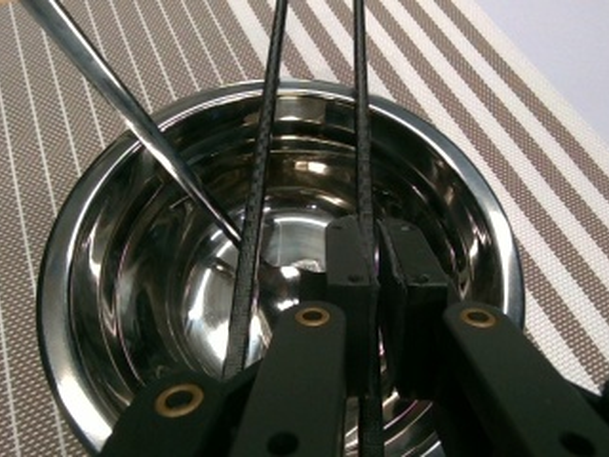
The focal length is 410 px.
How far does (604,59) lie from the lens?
0.795 feet

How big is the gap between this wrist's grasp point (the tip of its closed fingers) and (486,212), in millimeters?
46

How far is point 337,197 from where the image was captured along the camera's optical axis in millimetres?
170

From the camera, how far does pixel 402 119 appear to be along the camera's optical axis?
0.478 feet

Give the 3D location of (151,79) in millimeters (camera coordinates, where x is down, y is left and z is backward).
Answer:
(-78, 80, -221)

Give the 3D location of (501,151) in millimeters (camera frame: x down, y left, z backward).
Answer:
(-40, -102, -206)

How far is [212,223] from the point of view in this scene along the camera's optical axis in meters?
0.161

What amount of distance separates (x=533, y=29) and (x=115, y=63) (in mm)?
251

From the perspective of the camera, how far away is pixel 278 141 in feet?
0.528

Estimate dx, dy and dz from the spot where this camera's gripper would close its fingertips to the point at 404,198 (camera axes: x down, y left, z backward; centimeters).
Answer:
(-1.9, -2.1, -4.3)

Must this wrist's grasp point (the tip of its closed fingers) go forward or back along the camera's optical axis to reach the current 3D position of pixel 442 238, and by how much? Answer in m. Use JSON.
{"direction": "forward", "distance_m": 0.032}

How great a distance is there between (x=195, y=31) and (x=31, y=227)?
0.137 m

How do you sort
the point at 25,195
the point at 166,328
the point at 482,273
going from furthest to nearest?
the point at 25,195
the point at 166,328
the point at 482,273

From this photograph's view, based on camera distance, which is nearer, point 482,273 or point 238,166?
point 482,273

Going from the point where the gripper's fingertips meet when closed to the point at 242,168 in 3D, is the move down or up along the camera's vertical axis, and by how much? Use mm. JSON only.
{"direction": "up", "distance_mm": 31}

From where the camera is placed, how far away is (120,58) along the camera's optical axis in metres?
0.228

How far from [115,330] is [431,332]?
0.095m

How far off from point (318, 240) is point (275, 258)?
1.9 cm

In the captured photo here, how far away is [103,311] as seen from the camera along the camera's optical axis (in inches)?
4.91

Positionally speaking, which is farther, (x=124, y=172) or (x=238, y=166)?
(x=238, y=166)

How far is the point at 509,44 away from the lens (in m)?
0.244

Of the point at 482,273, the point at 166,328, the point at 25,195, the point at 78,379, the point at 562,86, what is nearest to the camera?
the point at 78,379

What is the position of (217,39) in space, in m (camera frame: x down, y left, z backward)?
(-0.107, 0.049, -0.237)

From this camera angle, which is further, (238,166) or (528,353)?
(238,166)

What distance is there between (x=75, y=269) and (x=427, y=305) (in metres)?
0.097

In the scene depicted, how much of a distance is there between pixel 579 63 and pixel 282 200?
20.9 cm

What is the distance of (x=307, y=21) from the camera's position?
246mm
